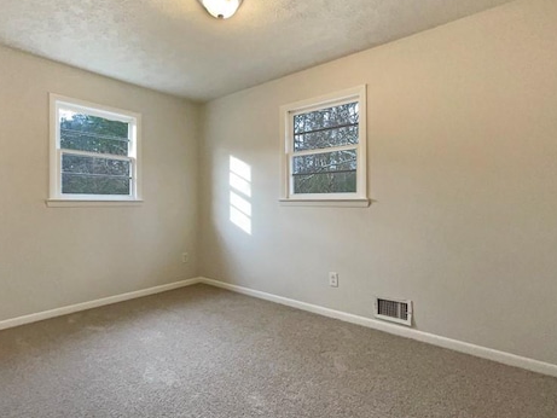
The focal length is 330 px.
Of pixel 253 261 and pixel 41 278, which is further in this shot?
pixel 253 261

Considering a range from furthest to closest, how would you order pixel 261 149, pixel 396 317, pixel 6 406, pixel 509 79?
pixel 261 149 > pixel 396 317 > pixel 509 79 > pixel 6 406

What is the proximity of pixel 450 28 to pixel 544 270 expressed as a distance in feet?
5.87

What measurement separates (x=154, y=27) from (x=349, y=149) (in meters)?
1.92

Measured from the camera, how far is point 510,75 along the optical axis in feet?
7.47

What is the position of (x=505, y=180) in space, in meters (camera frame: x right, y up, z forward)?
(1.51, 0.19, 2.31)

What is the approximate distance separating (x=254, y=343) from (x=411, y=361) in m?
1.10

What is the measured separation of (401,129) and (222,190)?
2.18 m

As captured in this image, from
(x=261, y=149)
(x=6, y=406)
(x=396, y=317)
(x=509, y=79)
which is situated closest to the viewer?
(x=6, y=406)

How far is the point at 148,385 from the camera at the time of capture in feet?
6.13

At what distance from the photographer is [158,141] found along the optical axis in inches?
150

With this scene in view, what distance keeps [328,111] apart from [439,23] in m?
1.11

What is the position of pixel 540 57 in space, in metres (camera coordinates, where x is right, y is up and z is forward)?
(1.64, 0.96, 2.18)

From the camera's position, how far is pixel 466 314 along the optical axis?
2466mm

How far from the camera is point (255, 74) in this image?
3356mm

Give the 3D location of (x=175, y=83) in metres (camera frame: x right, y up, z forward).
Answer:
(-1.15, 1.39, 3.53)

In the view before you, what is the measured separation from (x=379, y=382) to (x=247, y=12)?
2552 millimetres

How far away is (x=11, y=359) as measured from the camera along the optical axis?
6.86ft

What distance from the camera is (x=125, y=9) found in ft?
6.96

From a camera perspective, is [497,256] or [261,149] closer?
[497,256]

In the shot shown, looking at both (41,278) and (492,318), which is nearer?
(492,318)

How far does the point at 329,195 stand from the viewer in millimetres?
3189

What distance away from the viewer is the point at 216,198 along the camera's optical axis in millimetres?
4112
